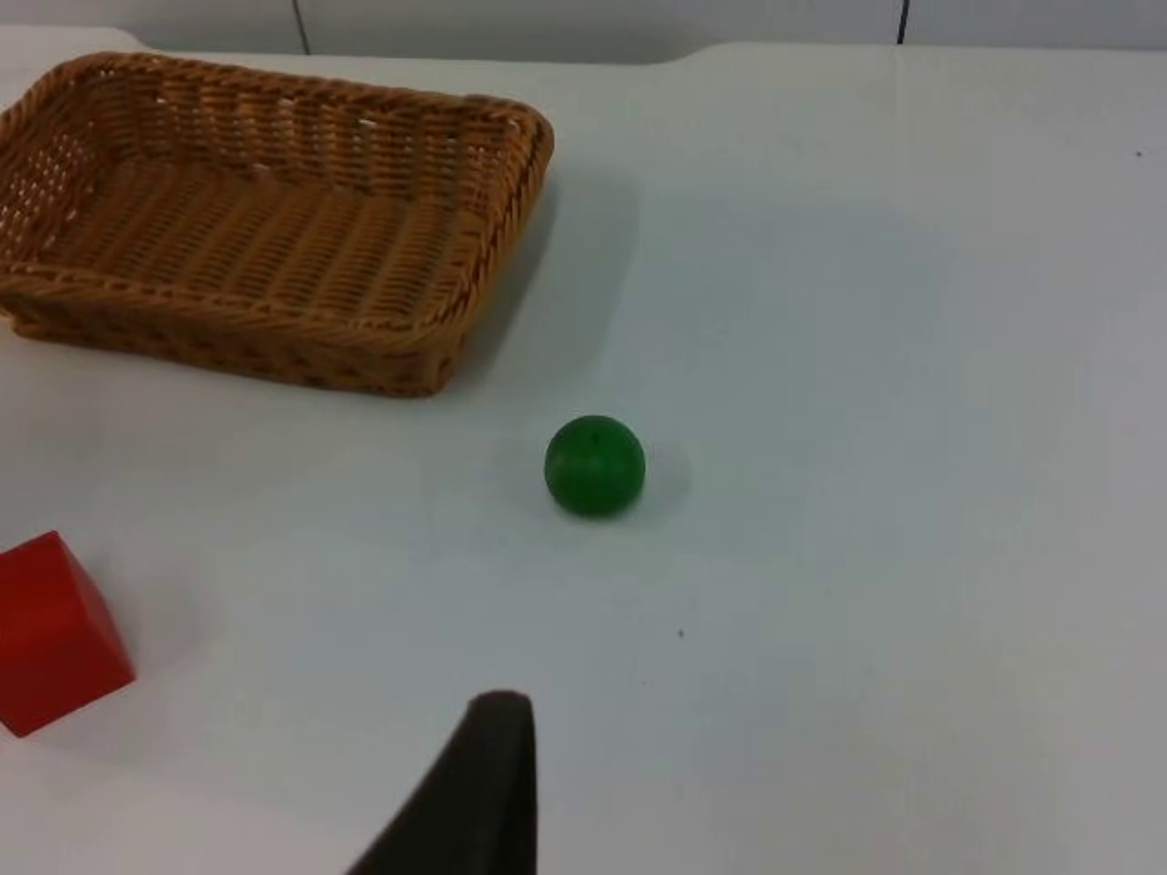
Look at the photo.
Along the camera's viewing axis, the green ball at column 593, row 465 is 45.5 cm out.
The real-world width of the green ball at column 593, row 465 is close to 4.1 cm.
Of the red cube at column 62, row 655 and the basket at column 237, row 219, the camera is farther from the basket.
